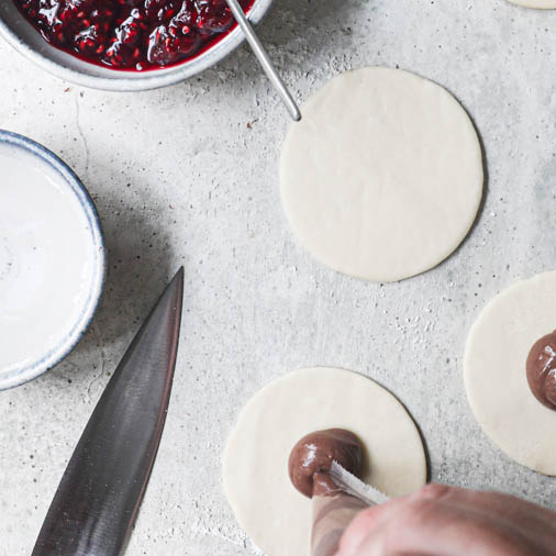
A string stretched from the knife blade seen at (111, 459) to the round pastry dough disc seen at (380, 176) would measure 14.6 centimetres.
The camera's distance to the round pastry dough disc seen at (380, 176) comes out to 49.3 centimetres.
Judging by eye, the knife blade seen at (111, 459) is 48.2 centimetres from the camera.
In the real scene, the spot at pixel (190, 288) and the spot at pixel (107, 351) are separated by 4.0 centimetres, point to point.
Along the camera's viewing axis, the spot at pixel (190, 288) is 50.1 centimetres out.
